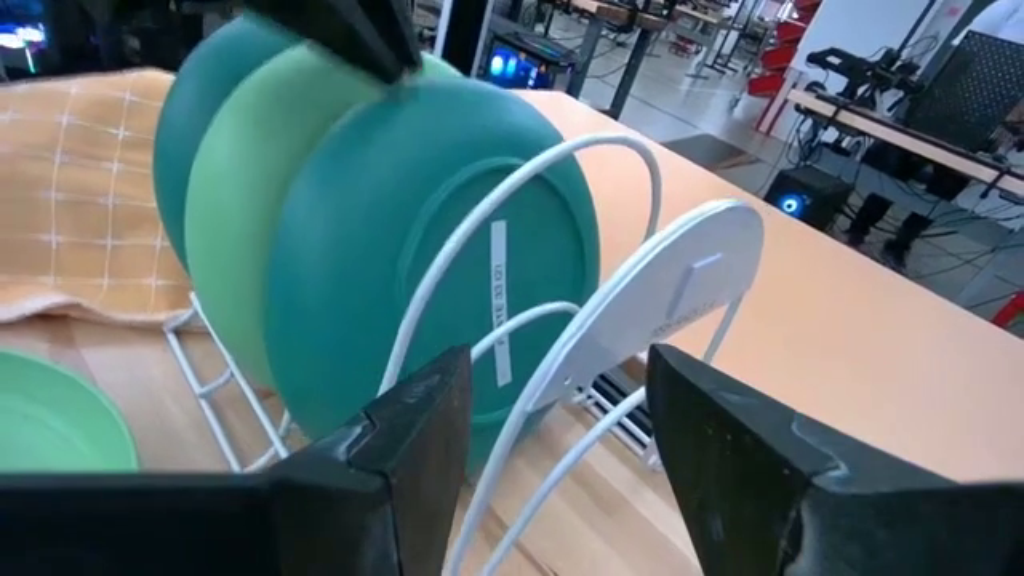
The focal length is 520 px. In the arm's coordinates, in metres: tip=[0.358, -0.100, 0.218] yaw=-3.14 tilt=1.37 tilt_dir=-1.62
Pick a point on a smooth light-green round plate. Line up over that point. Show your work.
Smooth light-green round plate: at (66, 434)
Going straight down, the gripper lands: below the picture
Error right in the picture ~ -0.209 m
Error up in the picture ~ 0.108 m
Picture right, in the arm's axes = (cos(yaw), sin(yaw)) = (cos(-3.14), sin(-3.14)) = (-1.000, -0.002)
Picture up, in the arm's axes = (-sin(yaw), cos(yaw)) = (0.002, -1.000)
Move = error right * picture right + error up * picture up = -0.209 * (-1.000, -0.002) + 0.108 * (0.002, -1.000) = (0.209, -0.108) m
Target = tip + move = (0.358, -0.100) + (0.209, -0.108) = (0.567, -0.208) m
Length of the move = sqrt(0.209**2 + (-0.108)**2) = 0.235 m
Already lined up (within 0.02 m)? 0.235 >= 0.02, so no
